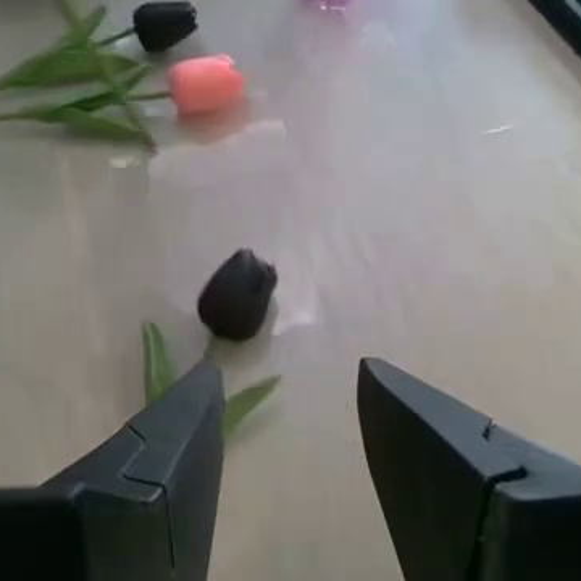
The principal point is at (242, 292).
<question>Measured from the camera, what are the coordinates of the leaf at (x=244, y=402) along x right, y up, z backward? Please use m.</question>
<answer>(-0.004, -0.056, -0.258)</answer>
